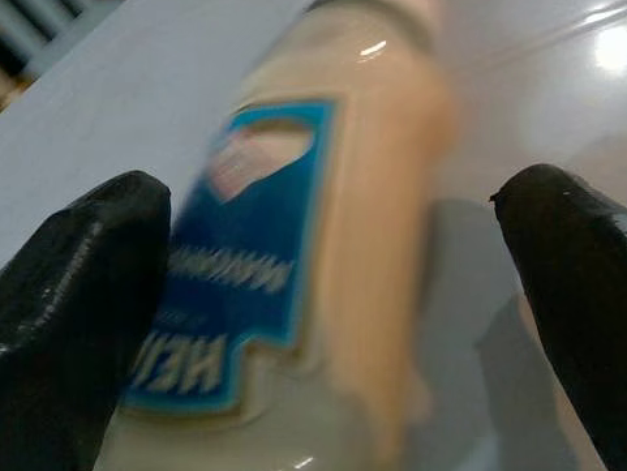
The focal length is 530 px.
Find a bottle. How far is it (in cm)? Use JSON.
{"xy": [271, 373], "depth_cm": 7.5}
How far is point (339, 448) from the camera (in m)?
0.074
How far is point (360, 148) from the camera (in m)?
0.093
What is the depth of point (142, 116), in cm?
20.4
